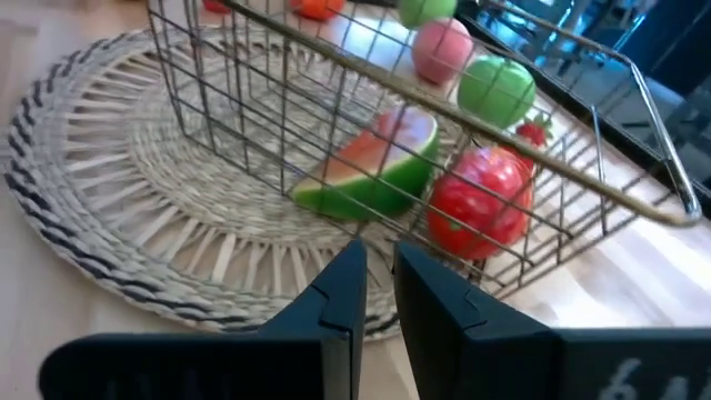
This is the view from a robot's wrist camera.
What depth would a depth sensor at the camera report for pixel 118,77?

30.0 centimetres.

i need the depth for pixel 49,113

It's roughly 24.6 centimetres from the lens.

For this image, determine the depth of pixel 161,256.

20.3 centimetres or so.

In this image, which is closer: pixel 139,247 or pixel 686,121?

I'd say pixel 139,247.

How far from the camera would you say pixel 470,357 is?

I'd estimate 5.6 centimetres.

